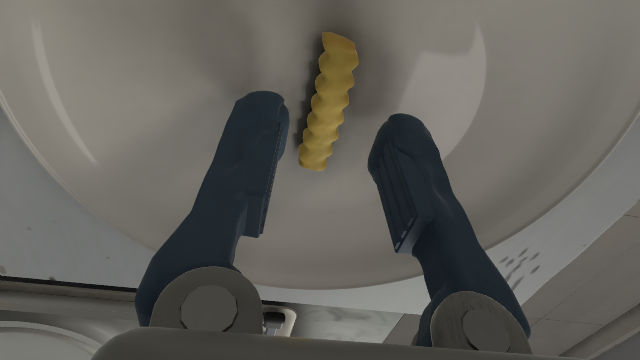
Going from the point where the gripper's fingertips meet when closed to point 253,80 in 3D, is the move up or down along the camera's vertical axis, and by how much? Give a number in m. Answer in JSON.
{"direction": "up", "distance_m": 0.019}

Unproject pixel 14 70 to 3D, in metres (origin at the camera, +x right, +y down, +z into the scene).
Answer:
(-0.089, -0.032, 0.111)

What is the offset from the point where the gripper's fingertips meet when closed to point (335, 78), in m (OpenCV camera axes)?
(0.002, -0.017, -0.003)

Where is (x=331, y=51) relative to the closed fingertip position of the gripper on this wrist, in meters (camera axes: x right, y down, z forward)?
(0.000, -0.023, -0.009)

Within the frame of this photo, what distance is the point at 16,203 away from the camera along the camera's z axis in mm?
175

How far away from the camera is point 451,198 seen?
0.10 metres

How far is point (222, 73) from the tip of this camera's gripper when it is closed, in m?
0.04

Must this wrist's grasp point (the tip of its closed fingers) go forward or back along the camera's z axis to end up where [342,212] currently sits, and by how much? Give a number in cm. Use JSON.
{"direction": "forward", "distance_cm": 5.0}

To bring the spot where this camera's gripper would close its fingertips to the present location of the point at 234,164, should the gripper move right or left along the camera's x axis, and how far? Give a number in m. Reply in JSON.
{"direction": "left", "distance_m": 0.024}

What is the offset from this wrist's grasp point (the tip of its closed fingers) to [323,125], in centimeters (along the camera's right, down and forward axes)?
(-0.2, -0.4, 0.8)

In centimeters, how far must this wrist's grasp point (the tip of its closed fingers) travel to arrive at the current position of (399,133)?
2.3

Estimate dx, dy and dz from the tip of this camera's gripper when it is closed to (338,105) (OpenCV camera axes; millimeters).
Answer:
(3, -10, 3)

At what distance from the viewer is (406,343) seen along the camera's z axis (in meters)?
2.20

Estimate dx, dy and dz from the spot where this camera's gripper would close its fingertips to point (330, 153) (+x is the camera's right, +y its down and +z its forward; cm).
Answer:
(0.1, 0.5, 1.8)

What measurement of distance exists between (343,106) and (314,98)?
0.40 inches

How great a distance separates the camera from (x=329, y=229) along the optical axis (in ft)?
0.58

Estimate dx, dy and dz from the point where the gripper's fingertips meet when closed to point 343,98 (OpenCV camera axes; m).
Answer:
(0.004, -0.012, 0.002)

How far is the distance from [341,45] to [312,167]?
0.05 metres

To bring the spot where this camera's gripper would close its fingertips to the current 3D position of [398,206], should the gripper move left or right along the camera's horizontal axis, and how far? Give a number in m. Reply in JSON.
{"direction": "right", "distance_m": 0.018}
